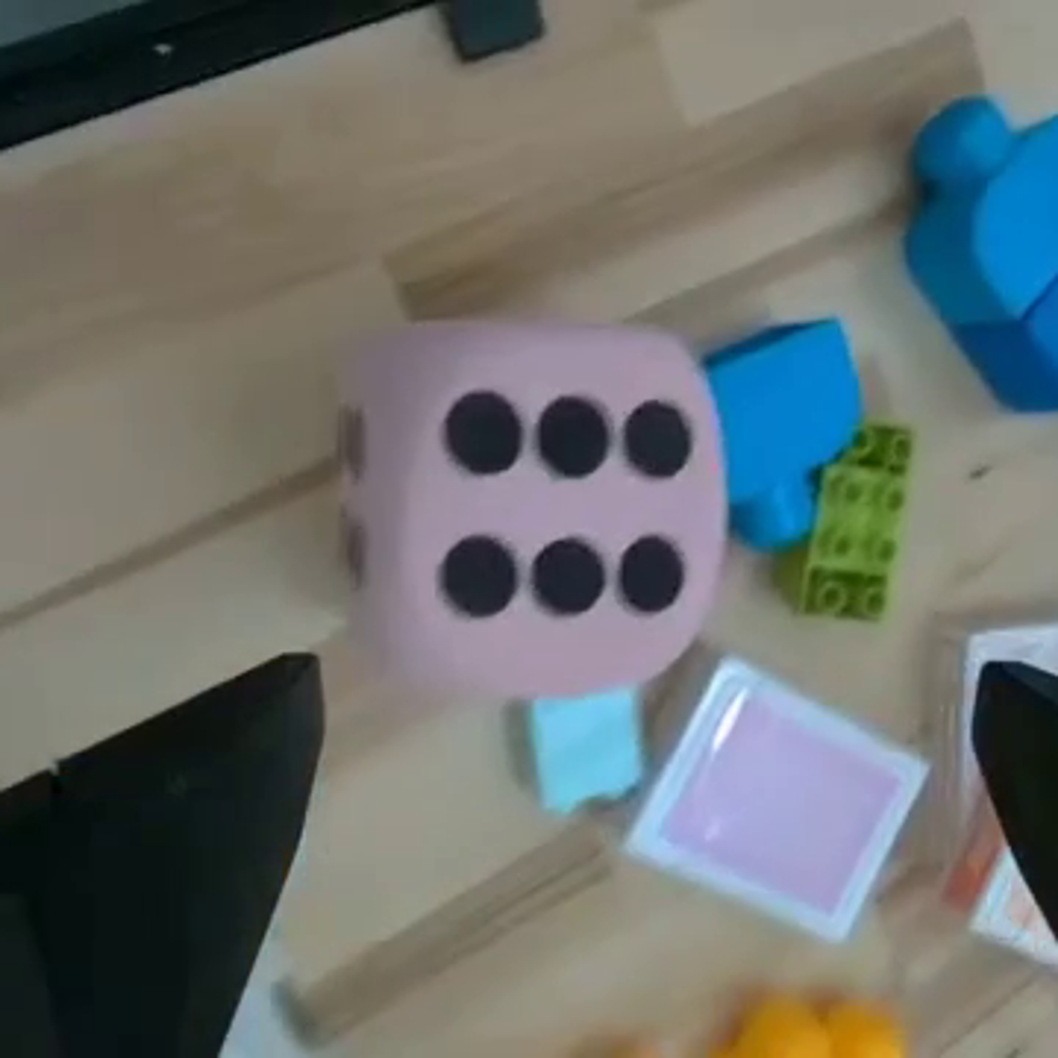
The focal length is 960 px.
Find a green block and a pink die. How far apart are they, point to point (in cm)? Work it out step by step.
Green block: pixel (836, 571), depth ≈ 29.9 cm
Pink die: pixel (536, 504), depth ≈ 19.5 cm
Gap in the image plane ≈ 9.2 cm
Depth gap = 29.9 - 19.5 = 10.4 cm
Straight-line distance = √(gap in the image plane² + depth gap²) = √(9.2² + 10.4²) = 13.9 cm
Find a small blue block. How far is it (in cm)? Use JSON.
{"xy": [586, 730], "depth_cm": 27.7}
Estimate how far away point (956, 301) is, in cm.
30.7
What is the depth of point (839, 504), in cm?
29.0
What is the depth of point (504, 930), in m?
0.29
